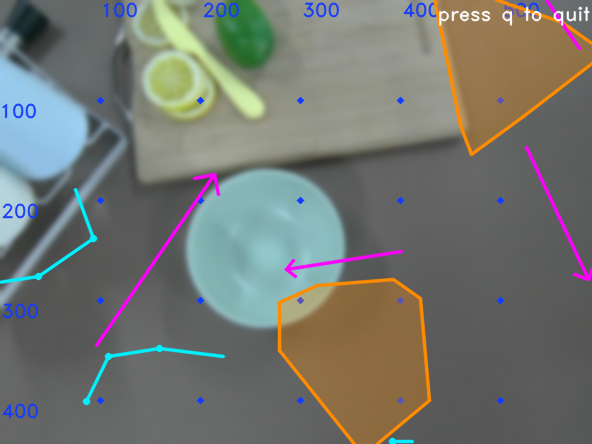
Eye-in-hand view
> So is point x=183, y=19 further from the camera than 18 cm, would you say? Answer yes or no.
Yes.
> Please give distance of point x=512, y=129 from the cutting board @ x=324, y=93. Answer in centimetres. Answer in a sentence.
The distance is about 19.5 cm.
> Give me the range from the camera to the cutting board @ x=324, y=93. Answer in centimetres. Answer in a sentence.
The cutting board @ x=324, y=93 sits about 43.5 cm away.
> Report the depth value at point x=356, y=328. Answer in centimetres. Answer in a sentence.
It's 40.4 cm away.
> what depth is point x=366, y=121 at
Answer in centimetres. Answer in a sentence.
Point x=366, y=121 sits about 42.9 cm away.
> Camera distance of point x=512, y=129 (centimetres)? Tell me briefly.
About 43.8 cm from the camera.
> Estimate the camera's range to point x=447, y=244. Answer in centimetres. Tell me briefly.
Approximately 41.7 cm.
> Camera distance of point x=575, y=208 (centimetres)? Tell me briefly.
Estimated at 42.1 cm.
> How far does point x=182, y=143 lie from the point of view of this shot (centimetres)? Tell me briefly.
Somewhere near 42.7 cm.
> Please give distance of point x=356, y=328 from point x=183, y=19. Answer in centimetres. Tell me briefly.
approx 36.1 cm
